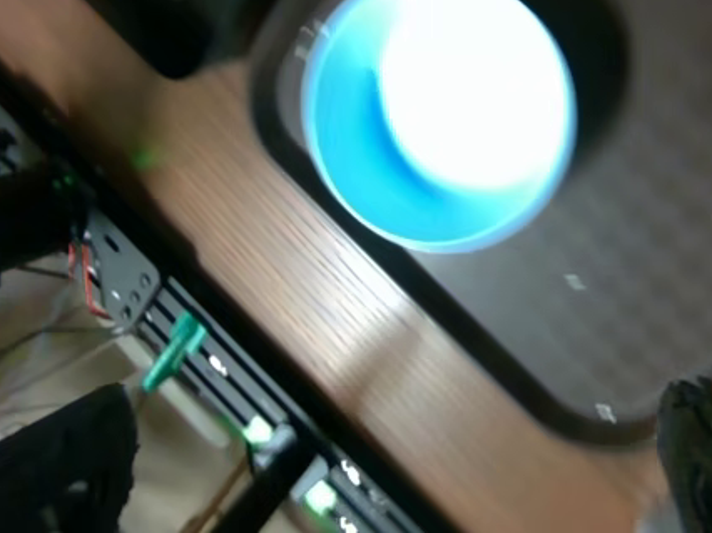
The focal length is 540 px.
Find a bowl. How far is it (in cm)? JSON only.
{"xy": [440, 91], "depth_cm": 27.6}
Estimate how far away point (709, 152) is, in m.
0.240
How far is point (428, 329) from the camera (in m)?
0.327
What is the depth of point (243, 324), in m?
0.383
